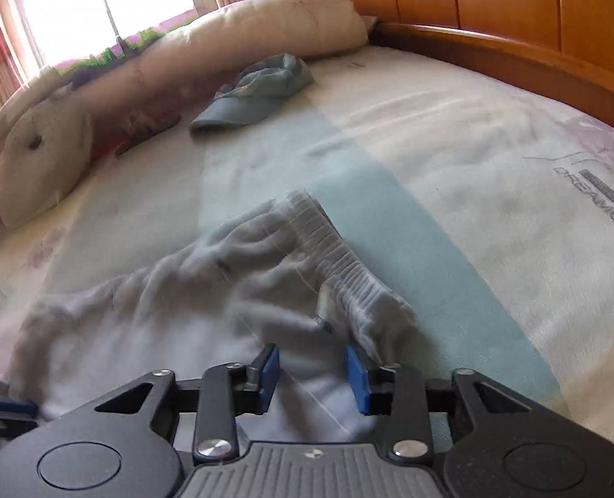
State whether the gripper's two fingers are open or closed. Open, with a gap between them
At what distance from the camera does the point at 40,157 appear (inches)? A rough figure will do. 22
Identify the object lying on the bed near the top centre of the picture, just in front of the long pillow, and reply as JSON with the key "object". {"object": "cap"}
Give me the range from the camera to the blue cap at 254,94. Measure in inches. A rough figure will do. 20
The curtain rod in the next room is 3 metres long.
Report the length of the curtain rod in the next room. The curtain rod in the next room is 3 metres long.
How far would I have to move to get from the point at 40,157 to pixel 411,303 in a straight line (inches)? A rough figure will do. 31
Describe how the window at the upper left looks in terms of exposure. The window is overexposed and looks nearly white.
